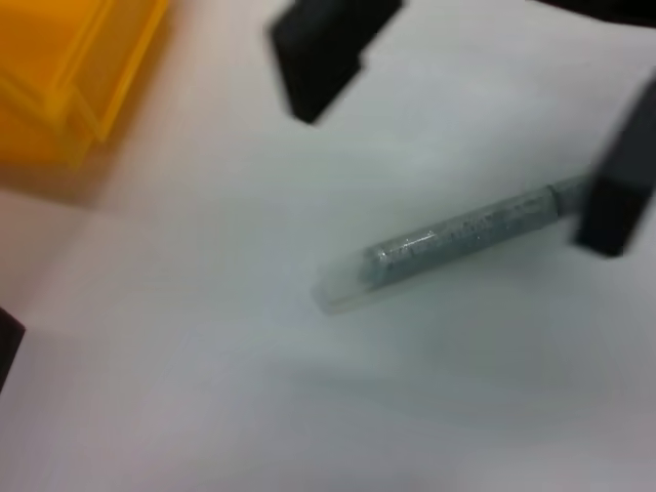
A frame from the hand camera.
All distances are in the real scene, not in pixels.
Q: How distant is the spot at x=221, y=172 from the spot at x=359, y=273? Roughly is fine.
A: roughly 7cm
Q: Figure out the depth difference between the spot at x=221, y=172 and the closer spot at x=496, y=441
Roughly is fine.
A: roughly 4cm
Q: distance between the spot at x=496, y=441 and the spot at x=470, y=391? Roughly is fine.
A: roughly 2cm
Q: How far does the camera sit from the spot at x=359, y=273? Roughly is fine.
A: roughly 24cm
